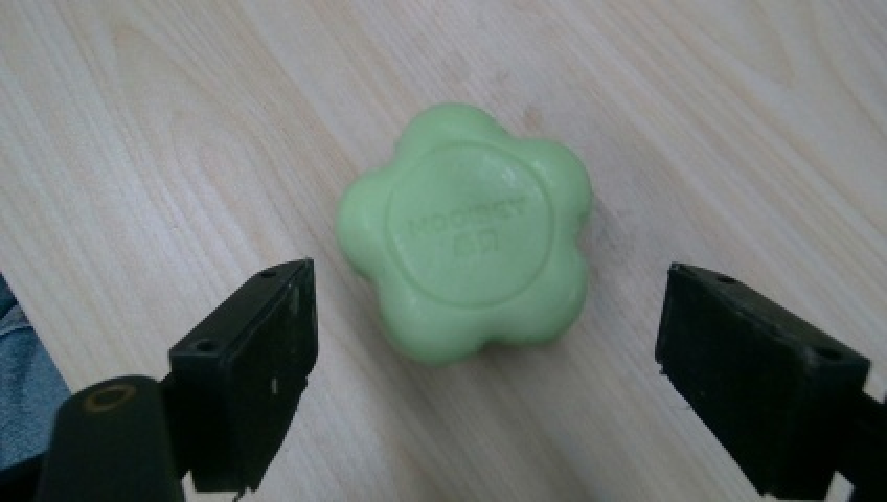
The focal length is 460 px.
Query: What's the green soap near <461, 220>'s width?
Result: I'd put it at 5.7 centimeters.
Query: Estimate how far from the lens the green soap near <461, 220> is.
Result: About 10.5 centimeters from the camera.
